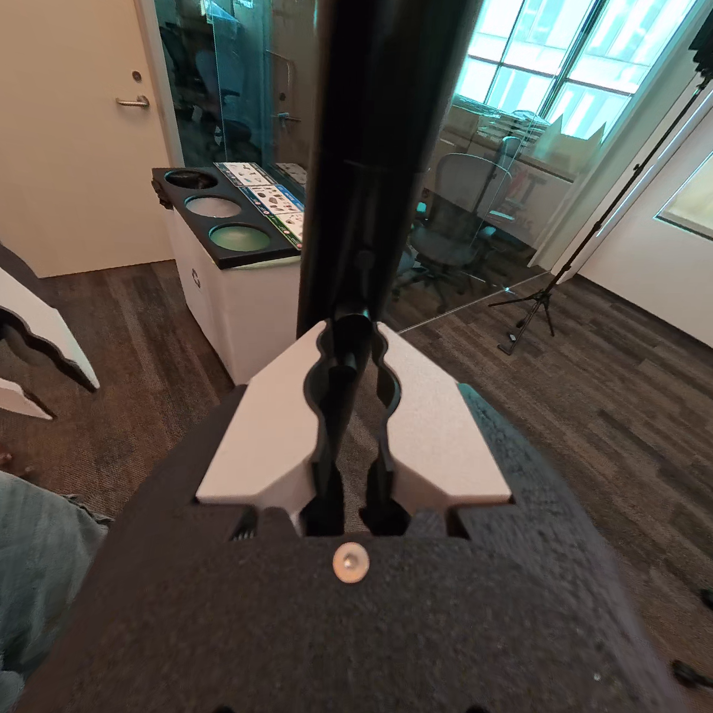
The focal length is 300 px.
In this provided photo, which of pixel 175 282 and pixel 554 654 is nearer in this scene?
pixel 554 654

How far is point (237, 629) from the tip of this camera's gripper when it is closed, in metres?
0.123

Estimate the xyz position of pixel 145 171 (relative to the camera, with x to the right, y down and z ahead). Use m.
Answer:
(-1.240, -1.083, 1.754)

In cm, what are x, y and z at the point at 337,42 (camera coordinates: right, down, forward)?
(-0.6, -9.2, 8.8)

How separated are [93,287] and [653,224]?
14.775 ft

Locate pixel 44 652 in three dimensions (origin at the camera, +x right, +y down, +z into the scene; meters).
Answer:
(-0.367, 0.349, 0.352)

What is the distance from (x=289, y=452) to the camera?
0.073 m

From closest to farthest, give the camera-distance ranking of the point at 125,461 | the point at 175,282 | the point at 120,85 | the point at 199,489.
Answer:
1. the point at 199,489
2. the point at 125,461
3. the point at 120,85
4. the point at 175,282

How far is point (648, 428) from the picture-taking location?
193.1 cm

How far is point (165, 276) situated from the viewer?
2038 millimetres

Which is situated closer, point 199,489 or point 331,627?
point 331,627

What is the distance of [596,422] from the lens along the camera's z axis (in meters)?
1.873

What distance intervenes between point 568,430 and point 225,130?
109.07 inches

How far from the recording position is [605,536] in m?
1.384

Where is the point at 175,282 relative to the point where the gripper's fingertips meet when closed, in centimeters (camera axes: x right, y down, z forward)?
(-122.0, -48.8, 187.0)

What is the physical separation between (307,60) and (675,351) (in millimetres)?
4265

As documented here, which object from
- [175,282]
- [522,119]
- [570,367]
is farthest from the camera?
[522,119]

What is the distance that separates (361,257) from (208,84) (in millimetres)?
2296

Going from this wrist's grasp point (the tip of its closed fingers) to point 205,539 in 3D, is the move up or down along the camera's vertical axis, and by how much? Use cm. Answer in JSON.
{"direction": "down", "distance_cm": 5.0}

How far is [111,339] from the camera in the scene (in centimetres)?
159.9

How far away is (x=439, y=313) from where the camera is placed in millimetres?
2365

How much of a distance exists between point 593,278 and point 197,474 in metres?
4.185

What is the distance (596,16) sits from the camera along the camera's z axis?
265.4cm

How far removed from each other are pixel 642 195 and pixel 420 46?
394.6cm

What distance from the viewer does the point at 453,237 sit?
2.391m

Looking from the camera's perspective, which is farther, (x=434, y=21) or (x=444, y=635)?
(x=434, y=21)

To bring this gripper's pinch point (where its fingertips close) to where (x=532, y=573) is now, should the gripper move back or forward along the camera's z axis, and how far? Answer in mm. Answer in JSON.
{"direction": "back", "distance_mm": 102}
